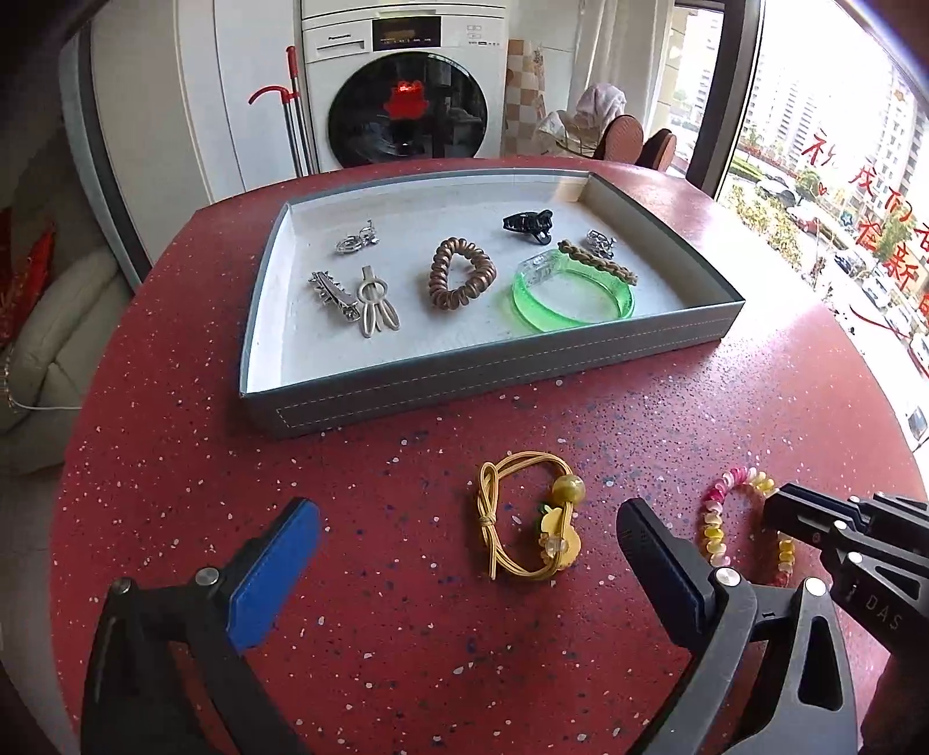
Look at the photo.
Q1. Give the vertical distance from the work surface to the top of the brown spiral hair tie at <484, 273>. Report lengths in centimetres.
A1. 2.5 cm

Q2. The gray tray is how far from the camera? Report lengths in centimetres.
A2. 17.7 cm

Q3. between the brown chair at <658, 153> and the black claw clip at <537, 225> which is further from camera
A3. the brown chair

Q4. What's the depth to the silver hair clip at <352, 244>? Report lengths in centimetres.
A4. 23.9 cm

